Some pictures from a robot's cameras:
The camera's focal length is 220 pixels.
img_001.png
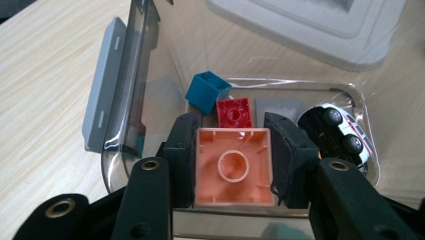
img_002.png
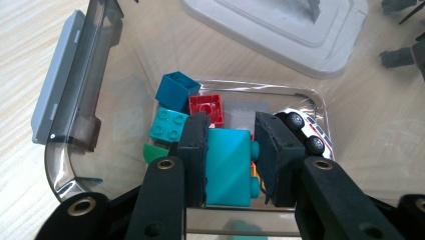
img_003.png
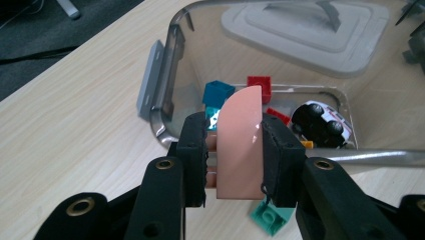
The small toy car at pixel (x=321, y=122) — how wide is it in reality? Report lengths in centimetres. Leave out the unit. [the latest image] 4.4
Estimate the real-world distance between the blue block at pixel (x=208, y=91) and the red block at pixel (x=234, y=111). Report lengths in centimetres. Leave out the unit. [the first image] 3.1
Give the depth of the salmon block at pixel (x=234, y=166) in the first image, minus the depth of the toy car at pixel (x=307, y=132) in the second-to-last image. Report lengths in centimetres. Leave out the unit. -10.7
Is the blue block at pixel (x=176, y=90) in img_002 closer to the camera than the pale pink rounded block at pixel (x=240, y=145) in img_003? nope
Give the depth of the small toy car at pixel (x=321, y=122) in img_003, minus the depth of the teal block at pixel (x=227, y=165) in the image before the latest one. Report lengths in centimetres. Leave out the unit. 15.0
